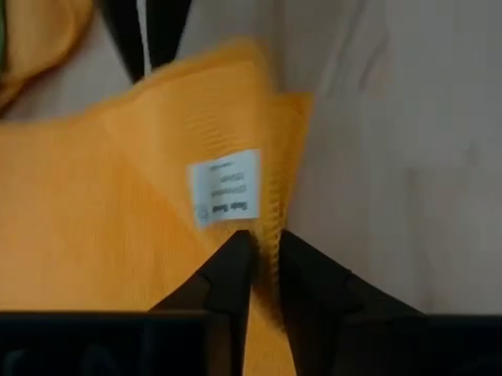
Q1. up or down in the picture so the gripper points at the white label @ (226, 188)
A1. Up

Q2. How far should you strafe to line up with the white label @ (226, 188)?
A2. Left by 1.4 cm

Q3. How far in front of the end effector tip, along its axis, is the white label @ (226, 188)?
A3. Roughly 1.0 cm

